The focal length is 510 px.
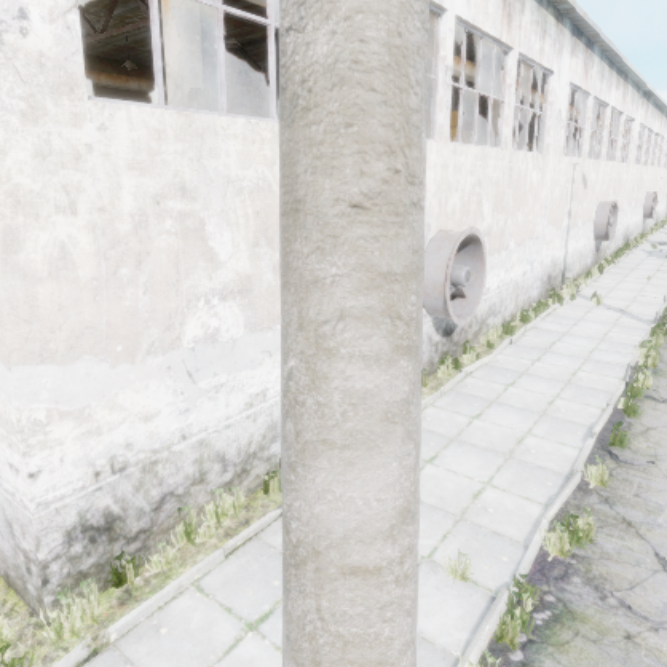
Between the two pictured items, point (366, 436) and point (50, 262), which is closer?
point (366, 436)

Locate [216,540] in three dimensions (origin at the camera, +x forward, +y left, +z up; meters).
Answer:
(6.99, 1.53, -2.66)

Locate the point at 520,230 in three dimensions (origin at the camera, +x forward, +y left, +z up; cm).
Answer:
(1592, -595, 333)

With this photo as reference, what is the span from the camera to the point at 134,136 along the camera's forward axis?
5271 mm

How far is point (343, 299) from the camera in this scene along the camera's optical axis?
4.05 feet

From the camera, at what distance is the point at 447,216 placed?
11.6 metres

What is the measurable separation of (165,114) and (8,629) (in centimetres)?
557

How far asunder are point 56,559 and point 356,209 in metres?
5.94

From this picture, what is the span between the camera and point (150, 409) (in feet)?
20.2

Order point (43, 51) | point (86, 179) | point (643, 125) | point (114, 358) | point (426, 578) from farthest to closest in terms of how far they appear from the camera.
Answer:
point (643, 125)
point (426, 578)
point (114, 358)
point (86, 179)
point (43, 51)

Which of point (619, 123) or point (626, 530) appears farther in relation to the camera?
point (619, 123)

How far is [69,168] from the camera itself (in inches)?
190

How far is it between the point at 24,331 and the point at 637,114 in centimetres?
3576

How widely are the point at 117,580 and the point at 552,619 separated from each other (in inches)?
192

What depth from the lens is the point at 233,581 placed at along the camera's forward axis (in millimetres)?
6317

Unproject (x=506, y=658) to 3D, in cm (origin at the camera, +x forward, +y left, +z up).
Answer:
(537, -172, -318)

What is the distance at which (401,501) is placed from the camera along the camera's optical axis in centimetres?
144

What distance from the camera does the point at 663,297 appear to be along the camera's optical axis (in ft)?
65.3

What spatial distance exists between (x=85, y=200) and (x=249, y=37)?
17925 millimetres

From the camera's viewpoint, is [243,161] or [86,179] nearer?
[86,179]

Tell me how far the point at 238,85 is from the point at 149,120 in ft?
85.9

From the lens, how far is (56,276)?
195 inches

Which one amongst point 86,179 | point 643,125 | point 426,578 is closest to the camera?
point 86,179
